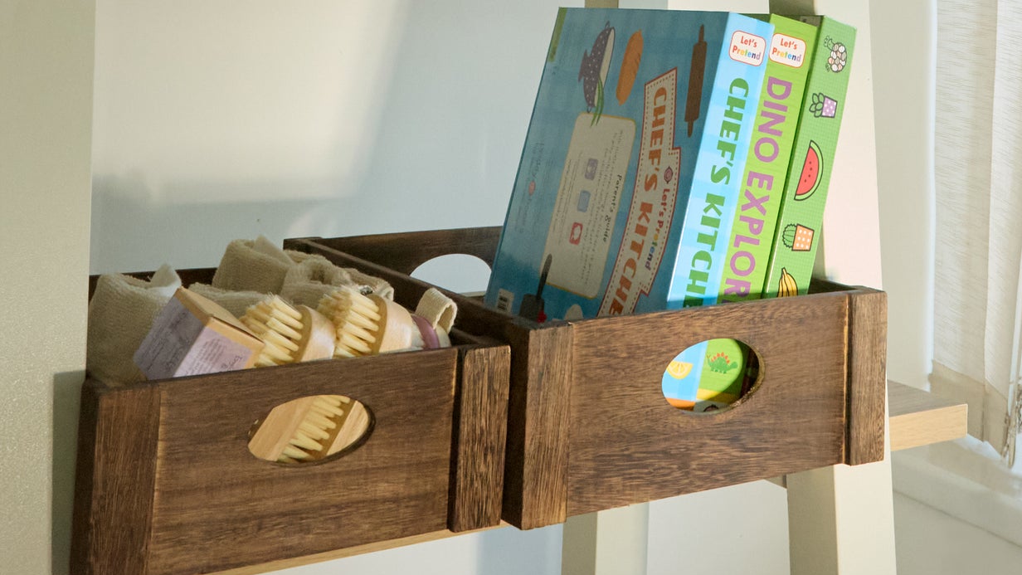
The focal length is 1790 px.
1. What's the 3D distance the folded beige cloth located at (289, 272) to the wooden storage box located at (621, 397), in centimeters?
24.0 cm
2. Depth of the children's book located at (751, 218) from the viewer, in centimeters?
121.8 cm
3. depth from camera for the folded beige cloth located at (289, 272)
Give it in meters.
1.187 m
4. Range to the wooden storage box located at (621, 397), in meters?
1.118 m
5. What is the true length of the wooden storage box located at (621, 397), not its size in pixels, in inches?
15.7 in
